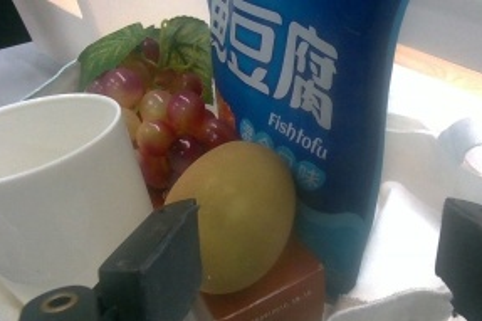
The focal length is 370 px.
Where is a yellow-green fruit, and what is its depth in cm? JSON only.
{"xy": [235, 215], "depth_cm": 12.6}
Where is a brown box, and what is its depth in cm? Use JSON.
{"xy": [271, 303], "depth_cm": 15.6}
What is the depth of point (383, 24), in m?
0.110
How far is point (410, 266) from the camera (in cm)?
20.2
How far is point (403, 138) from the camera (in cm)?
23.8
